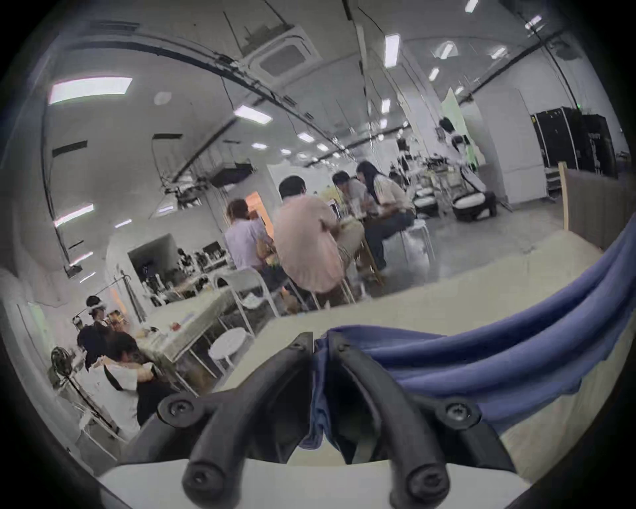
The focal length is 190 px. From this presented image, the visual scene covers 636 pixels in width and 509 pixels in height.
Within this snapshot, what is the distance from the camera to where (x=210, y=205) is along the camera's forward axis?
265.85 inches

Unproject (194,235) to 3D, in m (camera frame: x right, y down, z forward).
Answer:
(-4.612, -0.720, 6.061)

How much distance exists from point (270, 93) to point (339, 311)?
182.53 inches

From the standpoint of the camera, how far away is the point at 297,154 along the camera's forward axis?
7.254 meters

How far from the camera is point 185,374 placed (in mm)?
1136

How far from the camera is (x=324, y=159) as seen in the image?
7.257 metres

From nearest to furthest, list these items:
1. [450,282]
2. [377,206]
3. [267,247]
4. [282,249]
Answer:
1. [450,282]
2. [282,249]
3. [267,247]
4. [377,206]

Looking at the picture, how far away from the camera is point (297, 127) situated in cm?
592.7

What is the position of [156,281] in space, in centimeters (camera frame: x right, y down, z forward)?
(-430.2, 69.5, 378.7)

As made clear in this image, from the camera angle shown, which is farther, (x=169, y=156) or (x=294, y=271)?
(x=169, y=156)

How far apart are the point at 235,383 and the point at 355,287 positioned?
1568 millimetres

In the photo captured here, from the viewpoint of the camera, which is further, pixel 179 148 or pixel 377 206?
pixel 179 148

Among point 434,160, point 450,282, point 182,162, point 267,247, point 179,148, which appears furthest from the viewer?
point 182,162

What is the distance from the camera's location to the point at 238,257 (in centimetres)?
148.9

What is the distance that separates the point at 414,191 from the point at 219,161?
6728mm

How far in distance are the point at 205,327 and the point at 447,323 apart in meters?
1.813

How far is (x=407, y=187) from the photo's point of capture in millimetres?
3174

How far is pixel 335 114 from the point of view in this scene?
6.172m

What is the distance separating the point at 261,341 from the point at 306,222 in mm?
763

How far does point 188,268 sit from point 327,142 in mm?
6938

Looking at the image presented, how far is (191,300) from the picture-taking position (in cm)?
214.9

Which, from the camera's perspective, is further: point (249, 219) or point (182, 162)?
point (182, 162)

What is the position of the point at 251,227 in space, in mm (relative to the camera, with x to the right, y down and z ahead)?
(-538, -223, 1455)
